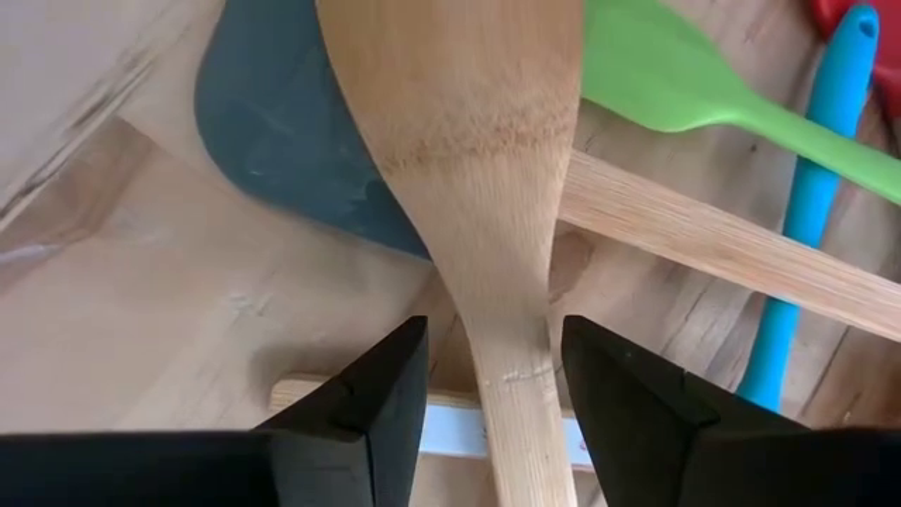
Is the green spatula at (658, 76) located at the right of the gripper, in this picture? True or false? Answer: true
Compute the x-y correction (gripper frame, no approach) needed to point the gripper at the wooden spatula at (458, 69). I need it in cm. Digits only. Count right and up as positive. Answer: [-1.1, 5.9]
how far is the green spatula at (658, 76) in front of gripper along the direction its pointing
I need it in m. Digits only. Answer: 0.045
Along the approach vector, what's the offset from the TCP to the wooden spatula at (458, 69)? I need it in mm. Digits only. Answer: 11
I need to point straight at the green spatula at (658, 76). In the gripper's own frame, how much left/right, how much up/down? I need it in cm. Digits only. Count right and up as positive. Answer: [4.7, 5.8]
